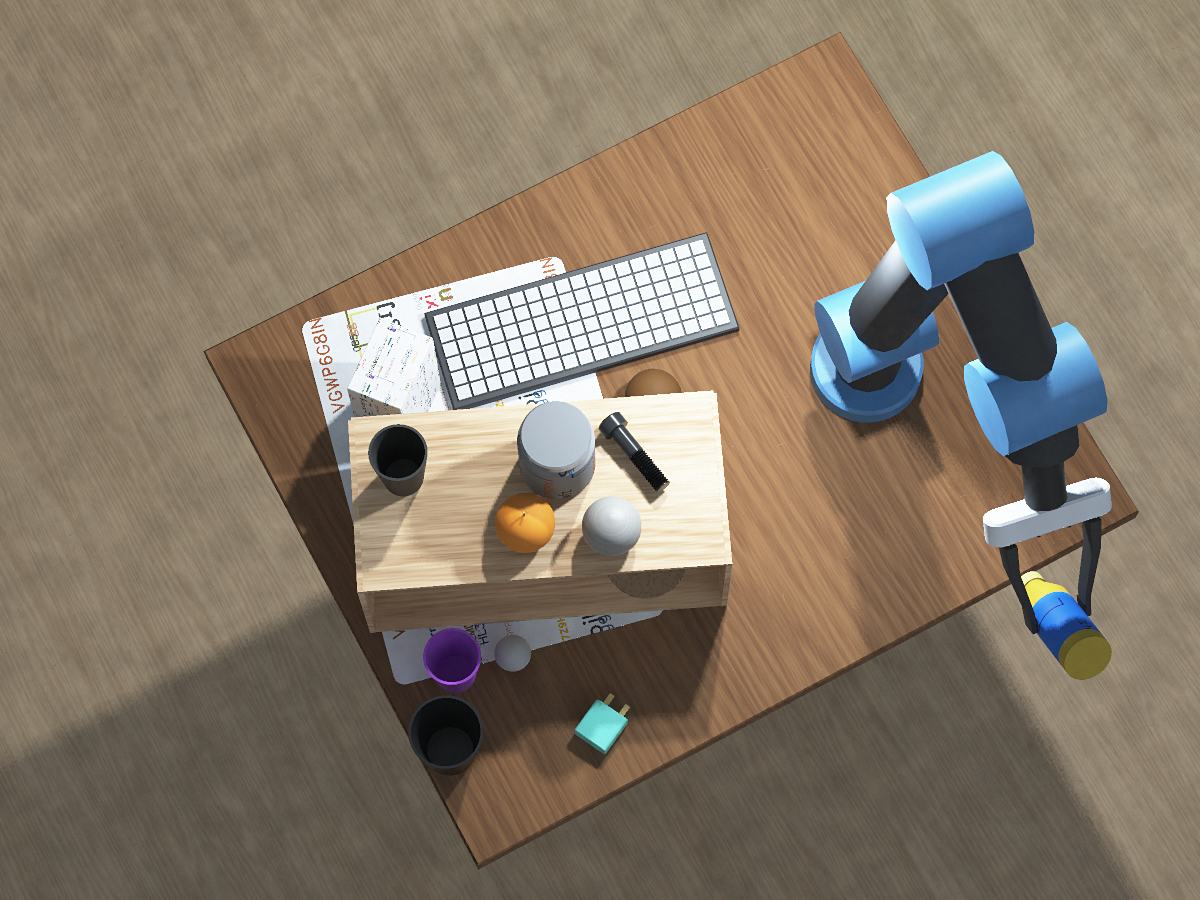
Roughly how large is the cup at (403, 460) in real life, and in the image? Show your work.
Actual size ≈ 7.6 cm
Edges: (382, 429), (420, 486)
Size in the image = √((420 − 382)² + (486 − 429)²) = 69 px
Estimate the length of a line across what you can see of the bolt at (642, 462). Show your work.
Actual size ≈ 10.4 cm
Edges: (606, 417), (663, 489)
Size in the image = √((663 − 606)² + (489 − 417)²) = 92 px
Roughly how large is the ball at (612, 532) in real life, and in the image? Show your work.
Actual size ≈ 6.5 cm
Edges: (612, 496), (612, 555)
Size in the image = 555 − 496 = 59 px
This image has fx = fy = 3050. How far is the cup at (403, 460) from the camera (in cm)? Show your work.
Distance from the camera = focal length × actual size ÷ size in the image = 3050 × 7.6 ÷ 69 = 335.9 cm
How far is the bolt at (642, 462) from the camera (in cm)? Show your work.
Distance from the camera = focal length × actual size ÷ size in the image = 3050 × 10.4 ÷ 92 = 344.8 cm
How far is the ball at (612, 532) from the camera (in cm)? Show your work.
Distance from the camera = focal length × actual size ÷ size in the image = 3050 × 6.5 ÷ 59 = 336.0 cm
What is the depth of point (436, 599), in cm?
357.0
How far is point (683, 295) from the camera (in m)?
3.673
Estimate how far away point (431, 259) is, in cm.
370.9
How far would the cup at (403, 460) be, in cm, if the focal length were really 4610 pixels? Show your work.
Distance from the camera = focal length × actual size ÷ size in the image = 4610 × 7.6 ÷ 69 = 507.8 cm
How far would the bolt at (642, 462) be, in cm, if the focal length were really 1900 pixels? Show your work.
Distance from the camera = focal length × actual size ÷ size in the image = 1900 × 10.4 ÷ 92 = 214.8 cm
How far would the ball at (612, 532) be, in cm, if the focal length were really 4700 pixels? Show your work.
Distance from the camera = focal length × actual size ÷ size in the image = 4700 × 6.5 ÷ 59 = 517.8 cm
